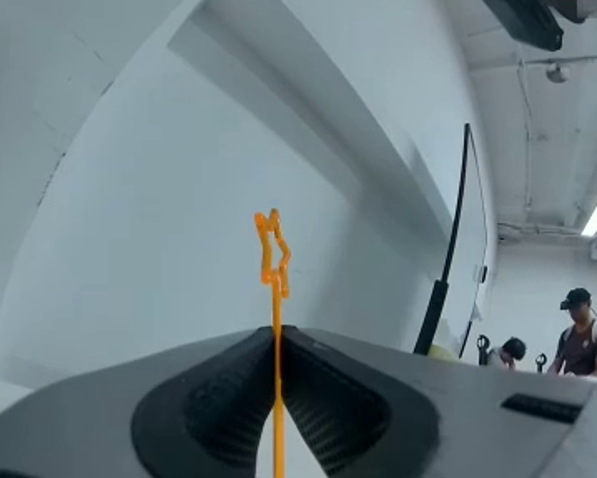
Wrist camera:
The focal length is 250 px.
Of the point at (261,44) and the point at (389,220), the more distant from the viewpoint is the point at (389,220).
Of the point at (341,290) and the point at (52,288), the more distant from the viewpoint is the point at (341,290).
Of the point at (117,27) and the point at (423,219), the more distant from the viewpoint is the point at (423,219).
